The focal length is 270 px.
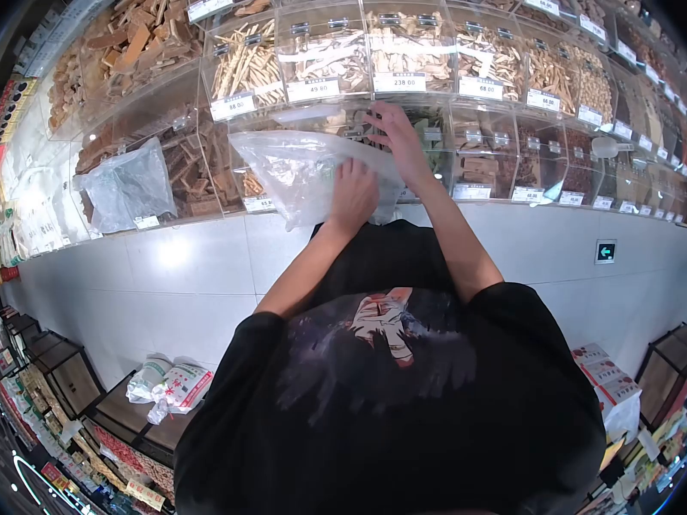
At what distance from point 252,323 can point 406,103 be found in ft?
1.76

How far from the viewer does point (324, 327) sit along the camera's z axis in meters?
0.32

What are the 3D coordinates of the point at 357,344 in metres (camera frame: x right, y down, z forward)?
(0.014, 0.087, 0.256)

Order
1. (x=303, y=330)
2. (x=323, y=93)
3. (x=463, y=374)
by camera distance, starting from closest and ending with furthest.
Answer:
1. (x=463, y=374)
2. (x=303, y=330)
3. (x=323, y=93)

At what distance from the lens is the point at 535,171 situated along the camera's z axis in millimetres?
623

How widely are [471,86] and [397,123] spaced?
0.25 m

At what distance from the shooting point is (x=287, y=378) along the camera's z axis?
0.25 meters

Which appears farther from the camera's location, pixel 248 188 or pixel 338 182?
pixel 248 188

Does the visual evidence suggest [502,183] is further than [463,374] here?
Yes

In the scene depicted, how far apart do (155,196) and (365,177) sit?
565 millimetres

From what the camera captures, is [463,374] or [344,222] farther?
[344,222]

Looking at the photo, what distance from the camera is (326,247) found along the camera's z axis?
0.45 m

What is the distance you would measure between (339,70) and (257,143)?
235 mm

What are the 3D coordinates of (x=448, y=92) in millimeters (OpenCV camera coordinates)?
(216, -336, 434)

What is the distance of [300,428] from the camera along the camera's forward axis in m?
0.19

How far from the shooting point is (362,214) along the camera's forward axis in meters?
0.49

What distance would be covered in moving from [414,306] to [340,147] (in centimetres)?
31.9

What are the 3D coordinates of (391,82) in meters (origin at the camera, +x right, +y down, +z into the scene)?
(0.095, -0.334, 0.423)

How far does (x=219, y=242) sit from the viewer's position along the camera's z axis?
5.096 ft

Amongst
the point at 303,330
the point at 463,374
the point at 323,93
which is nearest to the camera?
the point at 463,374

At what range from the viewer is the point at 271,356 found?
293mm

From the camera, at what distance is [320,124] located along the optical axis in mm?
581

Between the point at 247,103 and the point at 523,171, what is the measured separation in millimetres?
738
